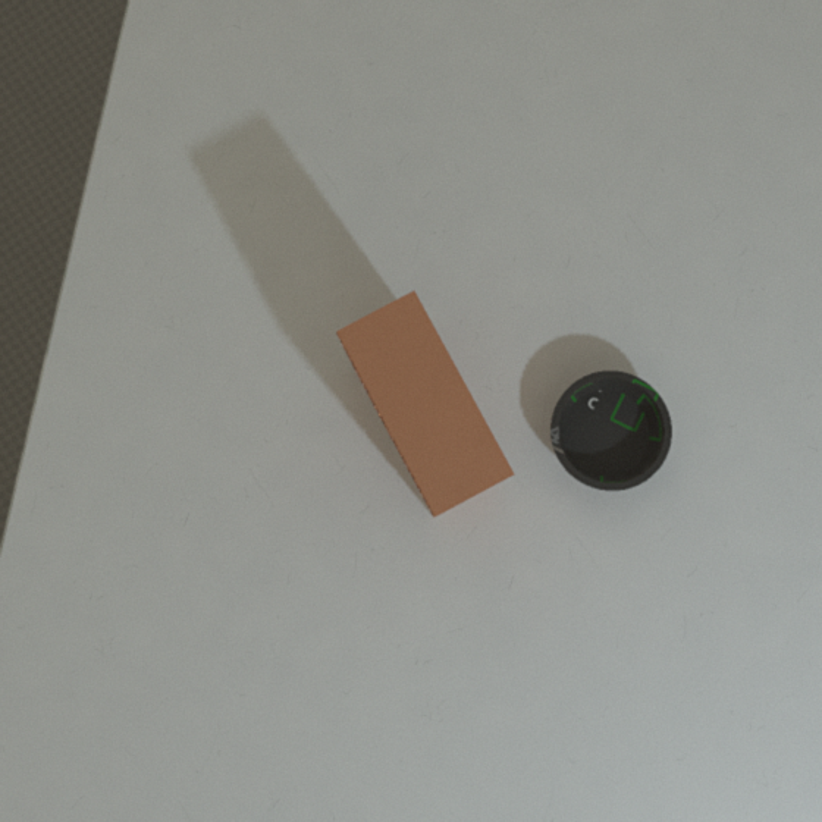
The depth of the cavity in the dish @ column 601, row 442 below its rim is 0.5 in.
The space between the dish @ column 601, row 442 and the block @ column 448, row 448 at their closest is 1.0 in.
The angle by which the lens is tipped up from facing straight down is 6 deg.
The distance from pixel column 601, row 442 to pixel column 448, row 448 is 4.0 in.
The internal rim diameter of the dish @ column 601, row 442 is 1.9 in.
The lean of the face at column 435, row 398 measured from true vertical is 90 deg.
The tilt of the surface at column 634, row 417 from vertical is 89 deg.
